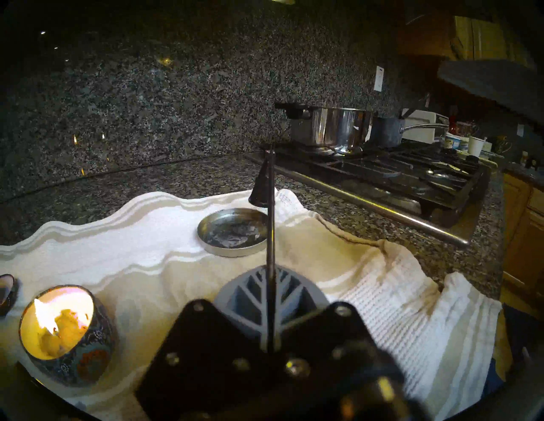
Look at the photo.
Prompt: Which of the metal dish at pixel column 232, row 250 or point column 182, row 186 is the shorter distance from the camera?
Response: the metal dish at pixel column 232, row 250

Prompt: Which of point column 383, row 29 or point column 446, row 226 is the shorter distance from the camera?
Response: point column 446, row 226

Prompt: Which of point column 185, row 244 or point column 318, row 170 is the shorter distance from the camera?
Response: point column 185, row 244

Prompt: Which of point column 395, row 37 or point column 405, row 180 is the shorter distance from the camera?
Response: point column 405, row 180

